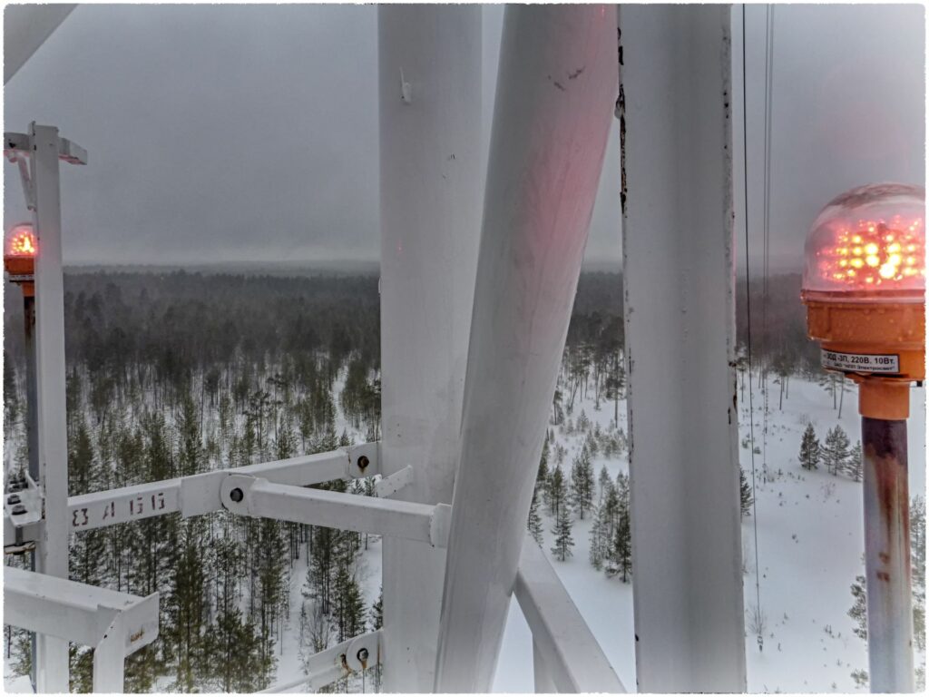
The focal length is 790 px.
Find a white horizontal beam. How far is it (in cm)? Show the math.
Pixel: (337, 510)
Endpoints: (223, 492), (446, 527)
Size in the image = √((446 - 223)² + (527 - 492)²) = 226 px
Actual size ≈ 39.6 cm
Depth = focal length × actual size / size in the image = 790 × 39.6 / 226 = 138.4 cm
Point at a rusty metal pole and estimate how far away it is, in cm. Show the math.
Pixel: (31, 420)
Endpoints: (31, 283), (34, 688)
Size in the image = √((34 - 31)² + (688 - 283)²) = 405 px
Actual size ≈ 88.6 cm
Depth = focal length × actual size / size in the image = 790 × 88.6 / 405 = 172.8 cm
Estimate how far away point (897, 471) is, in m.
0.85
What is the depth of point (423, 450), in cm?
158.2
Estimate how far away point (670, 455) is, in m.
0.78
